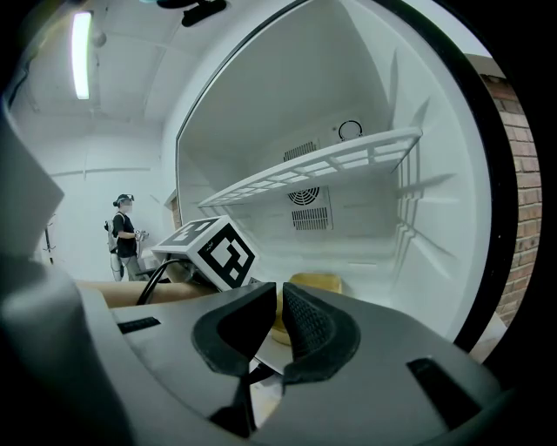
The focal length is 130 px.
Input: How far back from the lens is the spot at (257, 139)? (in mm)
Output: 271 millimeters.
Input: Is the spot at (400, 199) at a shallower depth than the spot at (360, 294)?
Output: Yes.
Input: Estimate the real-world distance between the spot at (257, 139) and the spot at (252, 264). (in mm)
Output: 269 millimeters.
Input: I'm wondering how far the spot at (327, 227) is from the spot at (245, 142). (in mm)
Output: 269 millimeters.
Input: closer one? the spot at (327, 227) / the spot at (252, 264)
Output: The spot at (252, 264).
Input: How much further from the camera does the spot at (245, 142) appear to be than the spot at (199, 128)? (in mm)
Output: 78 millimeters.
